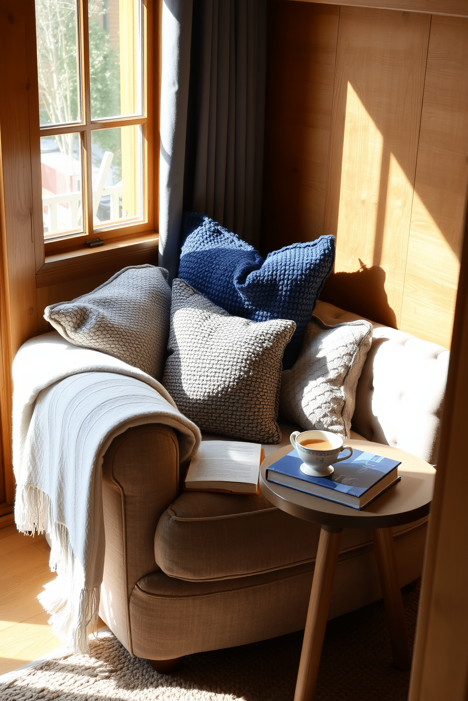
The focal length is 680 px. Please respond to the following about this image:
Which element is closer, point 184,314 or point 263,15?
point 184,314

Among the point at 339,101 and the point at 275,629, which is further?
the point at 339,101

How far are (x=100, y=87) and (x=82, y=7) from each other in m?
0.24

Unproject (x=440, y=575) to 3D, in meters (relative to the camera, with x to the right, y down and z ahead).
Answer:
(0.15, 0.17, 0.50)

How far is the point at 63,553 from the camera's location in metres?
1.68

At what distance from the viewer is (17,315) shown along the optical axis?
2105mm

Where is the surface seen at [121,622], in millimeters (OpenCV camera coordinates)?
(-282, 681, 1688)

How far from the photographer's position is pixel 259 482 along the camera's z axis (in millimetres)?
1531

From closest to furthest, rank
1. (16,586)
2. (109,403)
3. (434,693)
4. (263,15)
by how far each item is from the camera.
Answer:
(434,693)
(109,403)
(16,586)
(263,15)

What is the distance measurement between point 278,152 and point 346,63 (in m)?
0.45

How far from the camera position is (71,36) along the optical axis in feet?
6.95

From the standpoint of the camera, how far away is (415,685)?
0.54 metres

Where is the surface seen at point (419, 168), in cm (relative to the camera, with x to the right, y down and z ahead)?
(58, -58, 213)

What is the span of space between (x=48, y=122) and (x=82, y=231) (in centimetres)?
38

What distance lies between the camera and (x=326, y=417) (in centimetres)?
192

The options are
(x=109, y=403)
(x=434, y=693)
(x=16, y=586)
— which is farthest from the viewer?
(x=16, y=586)

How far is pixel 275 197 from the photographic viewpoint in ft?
8.79

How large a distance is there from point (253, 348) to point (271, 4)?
142 centimetres

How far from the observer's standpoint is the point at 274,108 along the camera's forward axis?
2600 mm

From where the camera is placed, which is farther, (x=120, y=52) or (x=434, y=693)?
(x=120, y=52)

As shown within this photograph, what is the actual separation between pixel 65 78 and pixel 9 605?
1.61 metres

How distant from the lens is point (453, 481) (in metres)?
0.48

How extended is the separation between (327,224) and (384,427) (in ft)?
2.86
